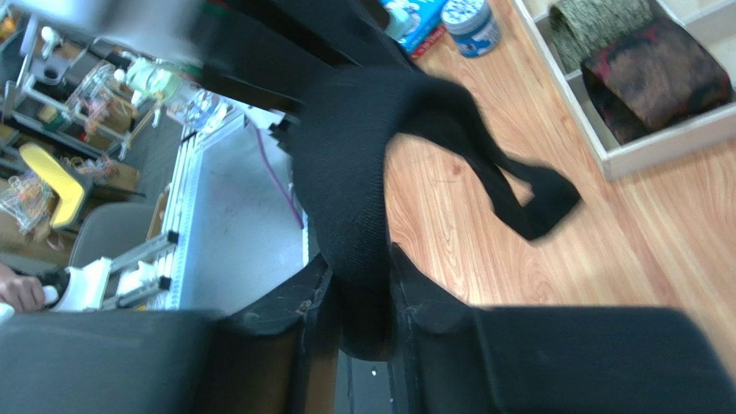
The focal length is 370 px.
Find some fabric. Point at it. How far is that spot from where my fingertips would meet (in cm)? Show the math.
Where the fingertips would meet: pixel (361, 248), depth ~ 14.9 cm
Fabric: pixel (655, 79), depth ~ 32.3 cm
Forward = object depth - fingertip depth = 32.3 - 14.9 = 17.4 cm
Right of the fingertips ~ 25.8 cm
Down from the fingertips ~ -12.8 cm
Straight-line distance = sqrt(forward**2 + right**2 + down**2) = sqrt(17.4**2 + 25.8**2 + (-12.8)**2) = 33.6 cm
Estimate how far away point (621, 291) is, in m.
0.35
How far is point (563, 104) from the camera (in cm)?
45.4
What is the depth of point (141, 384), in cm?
3.1
